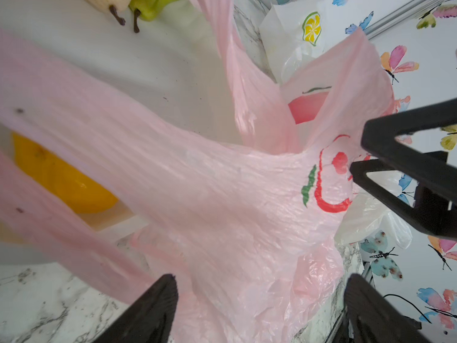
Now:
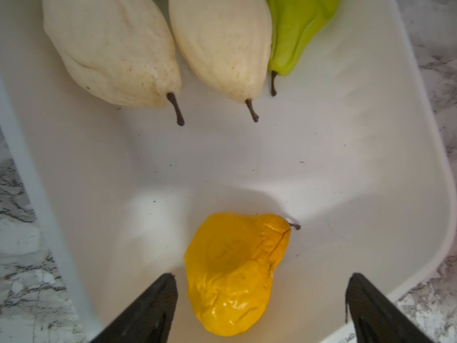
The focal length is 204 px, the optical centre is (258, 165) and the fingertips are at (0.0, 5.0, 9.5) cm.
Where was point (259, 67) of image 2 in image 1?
out of view
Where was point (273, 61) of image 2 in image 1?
[137, 0]
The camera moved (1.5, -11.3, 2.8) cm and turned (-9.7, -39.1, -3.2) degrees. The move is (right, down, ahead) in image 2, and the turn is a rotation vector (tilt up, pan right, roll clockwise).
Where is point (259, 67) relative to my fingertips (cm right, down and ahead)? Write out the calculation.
Same point in image 1: out of view, so can't triangulate
Depth ≈ 14.0 cm
Right of the camera ≈ 0.1 cm
Down from the camera ≈ -6.3 cm
From the fingertips = (right, down, depth) − fingertips = (0.1, -6.3, 14.0) − (0.0, 5.0, 9.5) = (0.1, -11.3, 4.5) cm
Would the fingertips close on that exact spot? no
